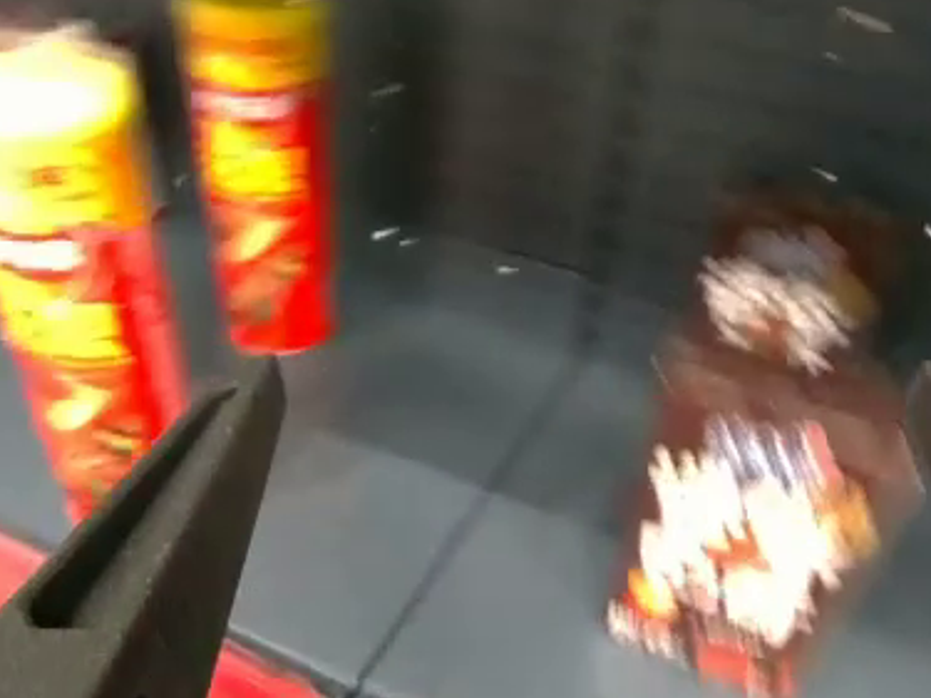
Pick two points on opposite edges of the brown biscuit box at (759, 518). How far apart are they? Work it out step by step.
Physical size ≈ 9.0 cm
Edge pixels: (640, 494), (880, 544)
Size in pixels = √((880 - 640)² + (544 - 494)²) = 245 px
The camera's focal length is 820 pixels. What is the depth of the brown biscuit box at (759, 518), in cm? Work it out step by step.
Depth = focal length × physical size / size in pixels = 820 × 9.0 / 245 = 30.1 cm
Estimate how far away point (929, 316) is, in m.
0.456
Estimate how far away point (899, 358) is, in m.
0.484
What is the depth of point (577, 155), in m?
0.480
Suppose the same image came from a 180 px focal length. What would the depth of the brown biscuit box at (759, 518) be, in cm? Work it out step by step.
Depth = focal length × physical size / size in pixels = 180 × 9.0 / 245 = 6.6 cm
